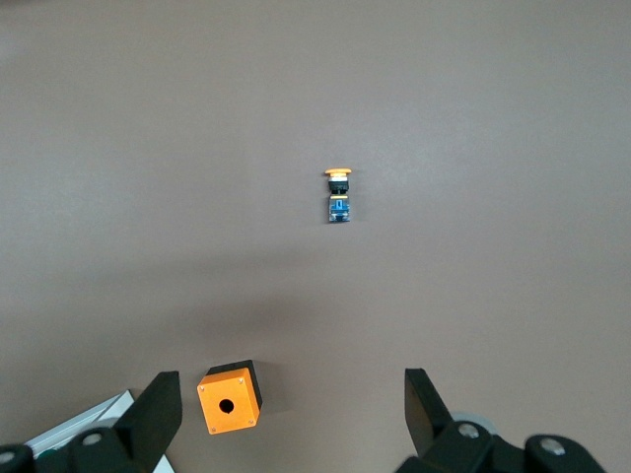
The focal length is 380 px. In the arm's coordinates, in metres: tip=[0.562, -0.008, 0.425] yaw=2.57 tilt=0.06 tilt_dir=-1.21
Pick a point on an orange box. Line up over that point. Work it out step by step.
Orange box: pixel (229, 391)
Going straight down, the gripper lands at: (322, 254)
Error right in the picture ≈ -0.136 m
Error up in the picture ≈ -0.194 m
Picture right, in the arm's axes = (cos(yaw), sin(yaw)) = (cos(2.57), sin(2.57)) = (-0.841, 0.541)
Picture up, in the arm's axes = (-sin(yaw), cos(yaw)) = (-0.541, -0.841)
Move = error right · picture right + error up · picture up = -0.136 · (-0.841, 0.541) + (-0.194) · (-0.541, -0.841) = (0.219, 0.090) m
Target = tip + move = (0.562, -0.008) + (0.219, 0.090) = (0.781, 0.082) m
Length of the move = √(0.219² + 0.090²) = 0.237 m
Lined up before the move (within 0.02 m)? 0.237 ≥ 0.02, so no
